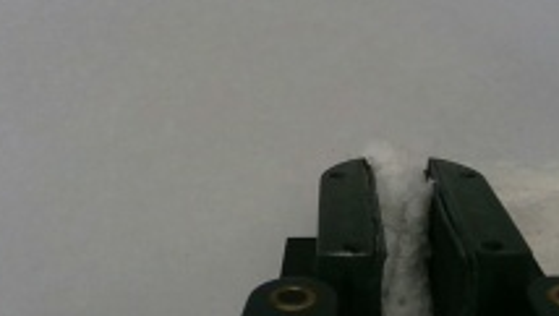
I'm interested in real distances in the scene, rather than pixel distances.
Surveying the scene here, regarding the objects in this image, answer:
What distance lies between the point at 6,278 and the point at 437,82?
0.12 meters

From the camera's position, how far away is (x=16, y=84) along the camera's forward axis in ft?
0.58

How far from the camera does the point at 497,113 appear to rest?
0.485 ft

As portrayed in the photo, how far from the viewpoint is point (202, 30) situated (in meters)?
0.18

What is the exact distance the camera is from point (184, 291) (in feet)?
0.44

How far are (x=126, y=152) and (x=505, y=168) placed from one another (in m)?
0.10

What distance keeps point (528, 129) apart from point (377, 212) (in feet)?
0.26

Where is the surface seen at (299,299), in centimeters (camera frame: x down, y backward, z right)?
(1.7, -6.9, 0.3)

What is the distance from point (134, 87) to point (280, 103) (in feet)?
0.14

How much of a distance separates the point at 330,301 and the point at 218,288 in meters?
0.07

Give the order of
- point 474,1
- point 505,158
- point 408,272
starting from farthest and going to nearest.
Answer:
point 474,1
point 505,158
point 408,272

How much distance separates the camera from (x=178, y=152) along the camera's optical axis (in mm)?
155

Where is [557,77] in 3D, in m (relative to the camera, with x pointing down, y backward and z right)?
(-0.023, -0.151, 0.078)

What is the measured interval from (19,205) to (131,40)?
0.06 meters

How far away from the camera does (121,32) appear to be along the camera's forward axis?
18.3 centimetres

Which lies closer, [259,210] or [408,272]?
[408,272]

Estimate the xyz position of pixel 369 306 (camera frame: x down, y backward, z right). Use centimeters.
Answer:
(2.0, -7.5, 1.2)

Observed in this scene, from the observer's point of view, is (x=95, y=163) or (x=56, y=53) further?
(x=56, y=53)

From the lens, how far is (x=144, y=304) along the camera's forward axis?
0.435 ft

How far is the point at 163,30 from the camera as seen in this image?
7.16 inches

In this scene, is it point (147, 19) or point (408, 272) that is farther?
point (147, 19)

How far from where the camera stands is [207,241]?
0.456 feet

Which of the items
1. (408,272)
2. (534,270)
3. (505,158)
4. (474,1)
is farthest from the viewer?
(474,1)
